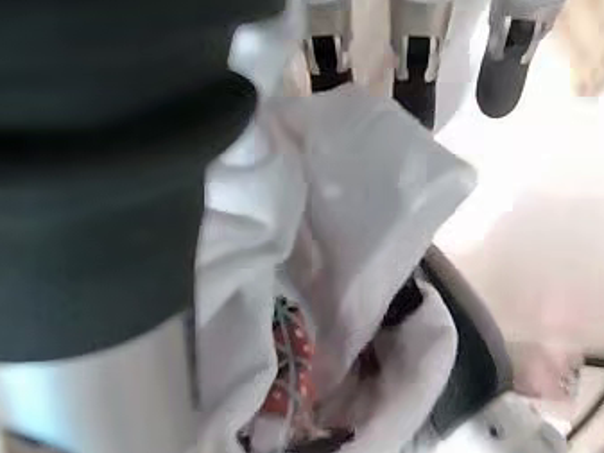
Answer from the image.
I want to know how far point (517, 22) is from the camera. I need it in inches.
Estimated at 5.7in.

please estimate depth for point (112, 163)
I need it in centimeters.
It's 5.8cm away.

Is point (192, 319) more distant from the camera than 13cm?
No

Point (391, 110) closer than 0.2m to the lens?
Yes

